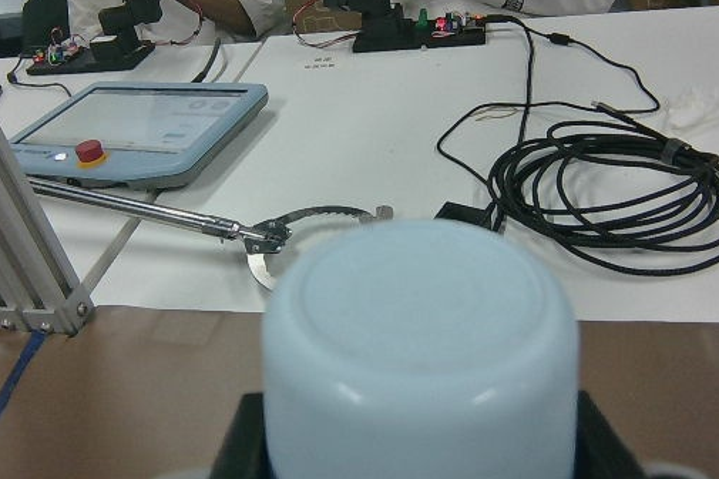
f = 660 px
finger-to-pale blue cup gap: 6.4 cm
